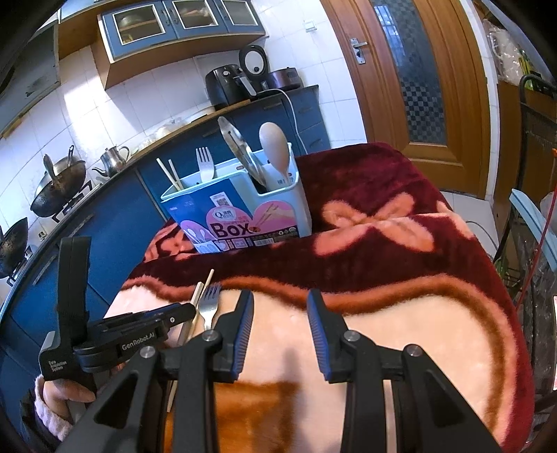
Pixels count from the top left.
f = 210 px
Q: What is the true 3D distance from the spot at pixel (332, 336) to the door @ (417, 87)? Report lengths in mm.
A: ~1396 millimeters
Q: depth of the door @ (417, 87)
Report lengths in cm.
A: ~78.2 centimeters
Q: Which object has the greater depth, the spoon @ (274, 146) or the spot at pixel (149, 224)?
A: The spot at pixel (149, 224)
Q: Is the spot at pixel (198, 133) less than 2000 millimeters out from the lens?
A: Yes
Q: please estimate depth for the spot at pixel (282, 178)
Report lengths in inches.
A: ~11.3 inches
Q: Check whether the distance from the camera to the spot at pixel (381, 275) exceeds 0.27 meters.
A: No
